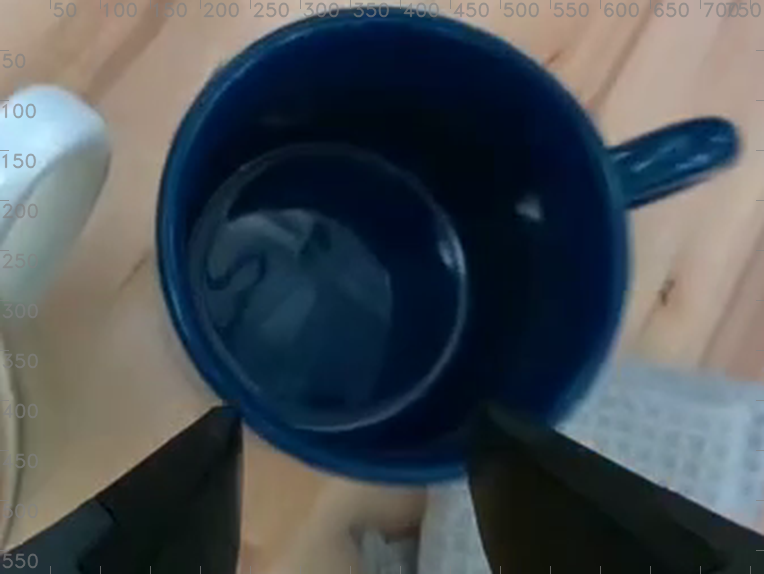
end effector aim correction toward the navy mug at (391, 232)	right 2.1 centimetres, up 0.2 centimetres
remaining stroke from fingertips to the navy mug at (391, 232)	11.2 centimetres
